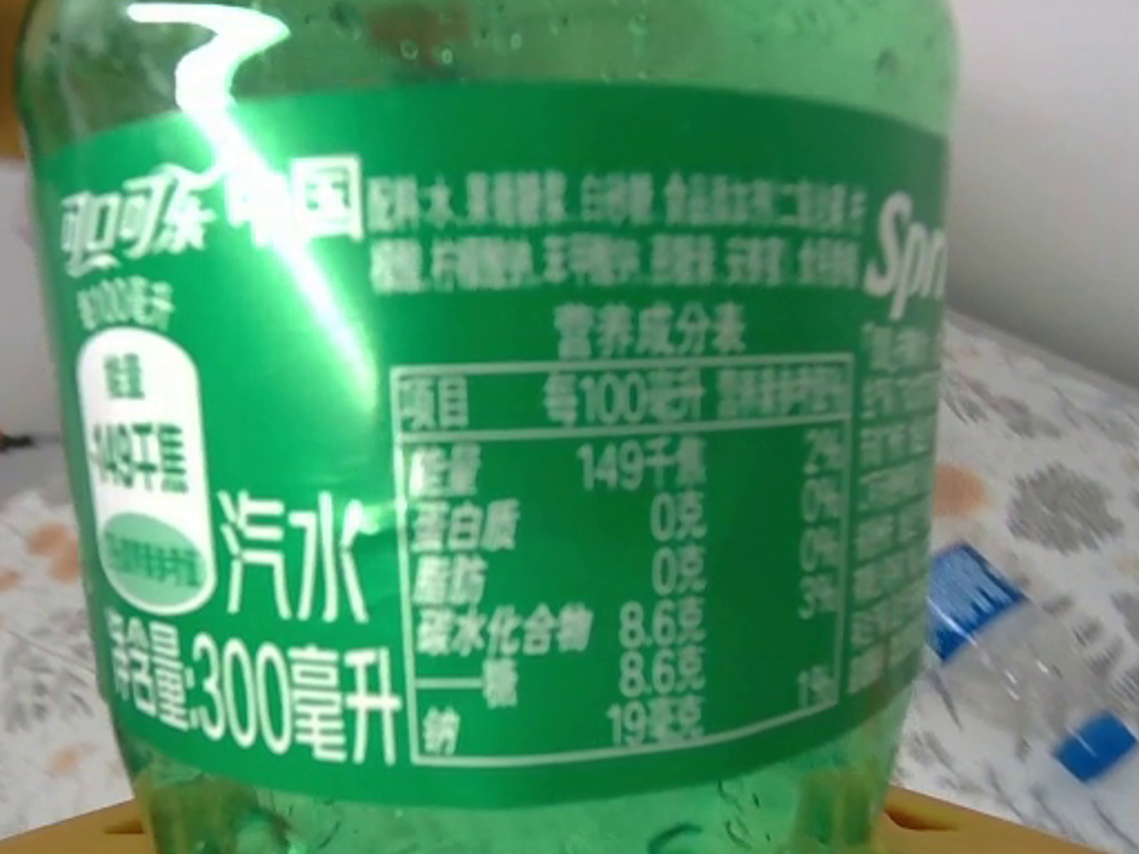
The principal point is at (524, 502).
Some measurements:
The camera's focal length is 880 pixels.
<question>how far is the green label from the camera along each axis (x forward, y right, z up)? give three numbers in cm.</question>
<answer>[5.4, -0.1, 0.5]</answer>
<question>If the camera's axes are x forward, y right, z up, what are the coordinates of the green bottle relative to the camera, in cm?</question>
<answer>[5.3, -0.2, 1.2]</answer>
